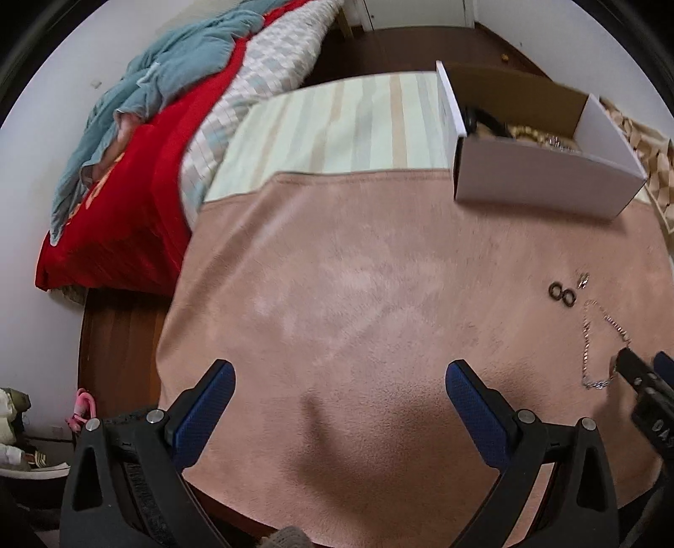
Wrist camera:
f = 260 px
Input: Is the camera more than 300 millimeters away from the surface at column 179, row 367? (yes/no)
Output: No.
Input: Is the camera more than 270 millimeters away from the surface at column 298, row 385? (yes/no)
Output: No.
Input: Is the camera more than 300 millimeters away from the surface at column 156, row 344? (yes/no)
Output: Yes.
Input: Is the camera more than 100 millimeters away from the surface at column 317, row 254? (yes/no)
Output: Yes.
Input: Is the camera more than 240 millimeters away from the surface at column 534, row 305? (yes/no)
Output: No.
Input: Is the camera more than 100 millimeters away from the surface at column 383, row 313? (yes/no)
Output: Yes.
